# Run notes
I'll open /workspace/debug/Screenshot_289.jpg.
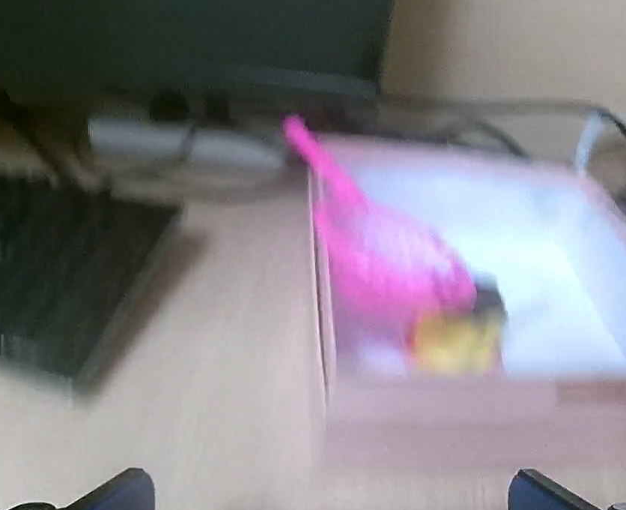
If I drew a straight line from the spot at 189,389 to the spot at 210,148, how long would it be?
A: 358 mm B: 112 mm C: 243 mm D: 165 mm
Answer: C: 243 mm
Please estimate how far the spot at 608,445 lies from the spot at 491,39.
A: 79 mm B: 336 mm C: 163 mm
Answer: B: 336 mm
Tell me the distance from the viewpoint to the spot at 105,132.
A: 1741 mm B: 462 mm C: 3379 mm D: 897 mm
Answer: B: 462 mm
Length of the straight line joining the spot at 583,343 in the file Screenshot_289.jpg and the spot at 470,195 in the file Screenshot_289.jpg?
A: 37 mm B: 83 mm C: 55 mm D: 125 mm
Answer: D: 125 mm
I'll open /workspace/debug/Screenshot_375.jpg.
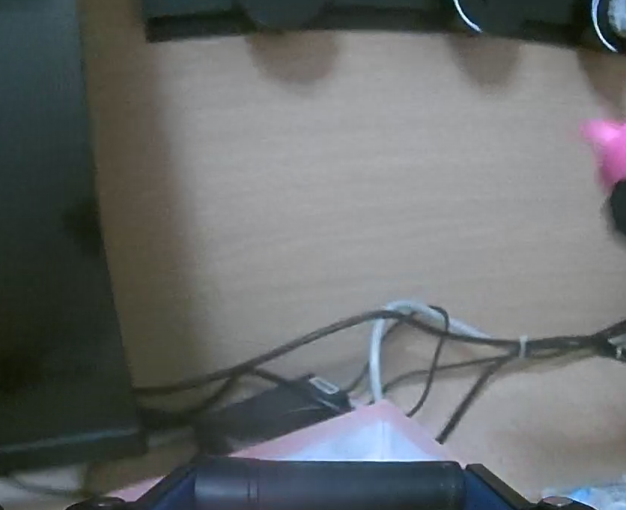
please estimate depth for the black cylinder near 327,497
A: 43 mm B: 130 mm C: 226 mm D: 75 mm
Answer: B: 130 mm
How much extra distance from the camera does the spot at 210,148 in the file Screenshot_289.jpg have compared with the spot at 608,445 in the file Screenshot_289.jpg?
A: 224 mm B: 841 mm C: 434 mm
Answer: A: 224 mm
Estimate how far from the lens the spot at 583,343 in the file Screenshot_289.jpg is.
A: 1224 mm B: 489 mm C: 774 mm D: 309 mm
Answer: D: 309 mm
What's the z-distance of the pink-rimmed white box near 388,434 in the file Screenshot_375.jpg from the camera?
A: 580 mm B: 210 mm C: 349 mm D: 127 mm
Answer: C: 349 mm
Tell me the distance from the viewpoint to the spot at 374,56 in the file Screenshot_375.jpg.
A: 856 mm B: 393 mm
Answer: B: 393 mm
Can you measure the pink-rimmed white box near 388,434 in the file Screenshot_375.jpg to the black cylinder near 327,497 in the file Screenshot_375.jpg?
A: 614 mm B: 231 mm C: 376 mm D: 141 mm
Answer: B: 231 mm
